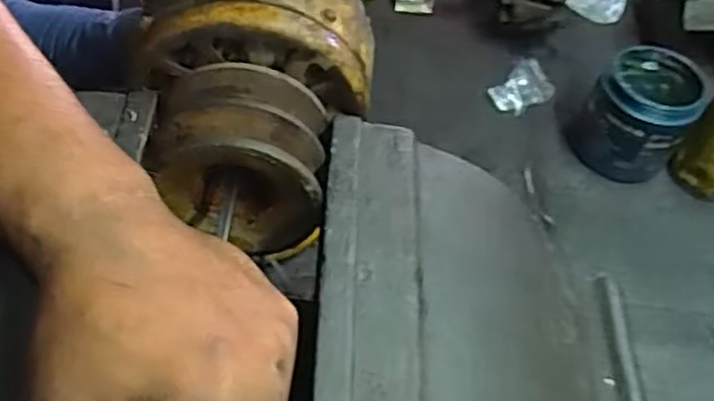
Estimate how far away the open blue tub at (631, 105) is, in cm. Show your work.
Edges: (679, 54), (596, 173)
True size ~ 14.4 cm
Size in the image = sqrt((679 - 596)**2 + (173 - 54)**2) = 145 px
Focal length ~ 740 px
Distance = focal length * true size / size in the image = 740 * 14.4 / 145 = 73.5 cm
